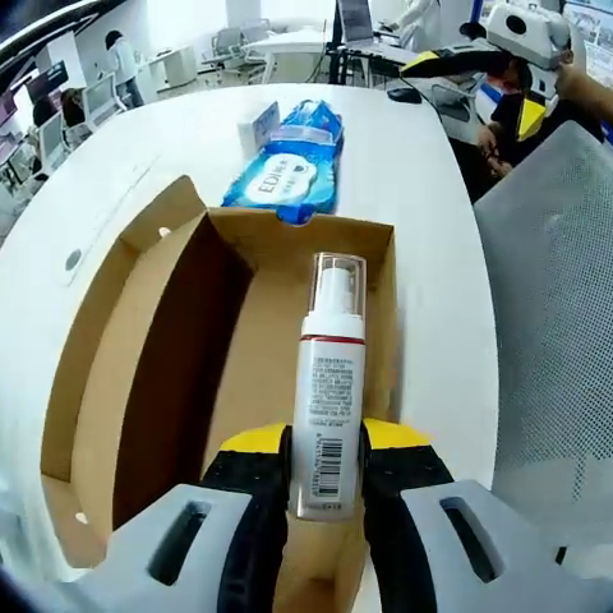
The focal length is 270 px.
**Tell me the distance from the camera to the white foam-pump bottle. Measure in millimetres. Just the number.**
109

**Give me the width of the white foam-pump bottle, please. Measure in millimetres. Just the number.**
27

